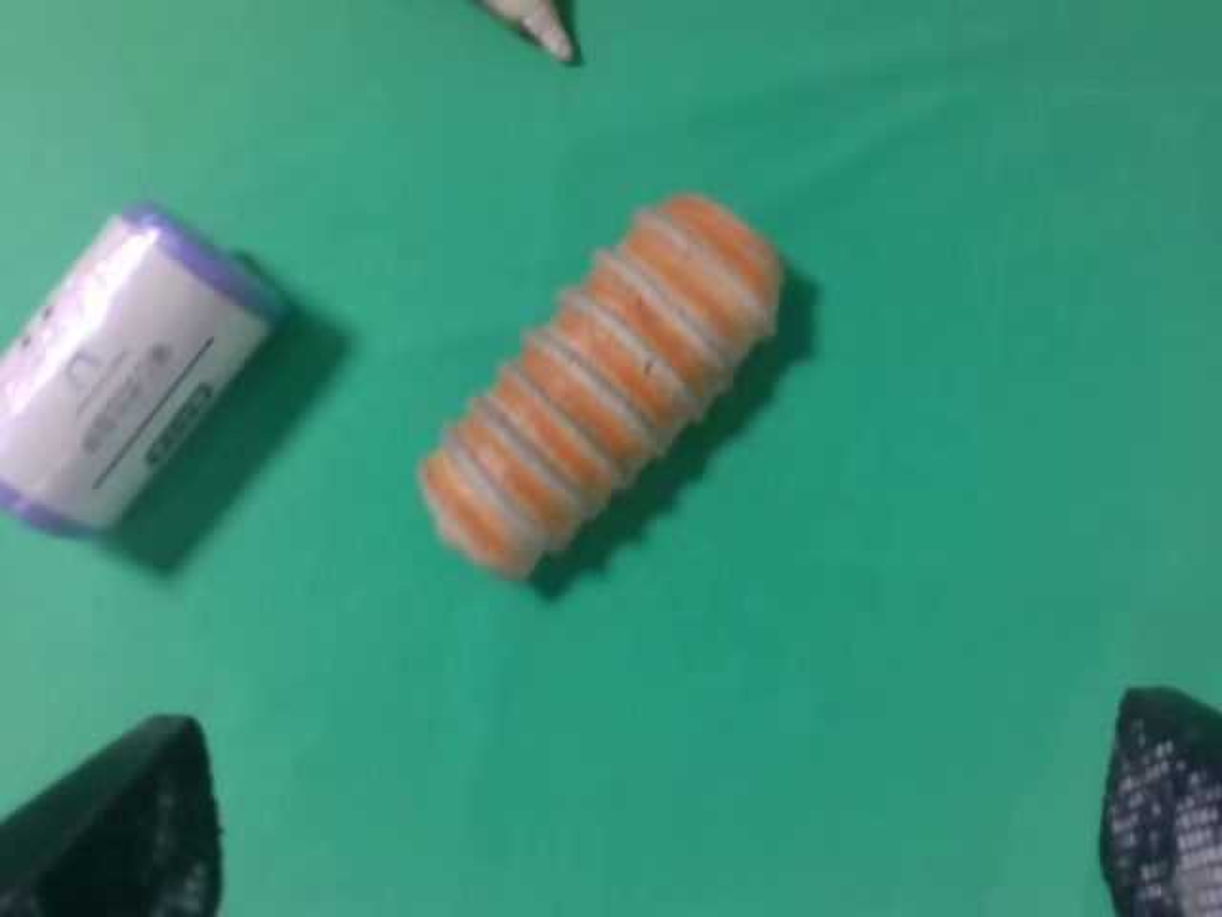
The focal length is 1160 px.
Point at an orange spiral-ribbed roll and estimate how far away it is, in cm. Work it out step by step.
Pixel: (646, 342)
Opposite edges: (462, 551), (744, 224)
Apparent size = √((744 - 462)² + (551 - 224)²) = 432 px
Physical size ≈ 14.1 cm
Depth = focal length × physical size / apparent size = 1160 × 14.1 / 432 = 37.9 cm
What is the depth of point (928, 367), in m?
0.395
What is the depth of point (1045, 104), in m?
0.407
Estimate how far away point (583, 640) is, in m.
0.397
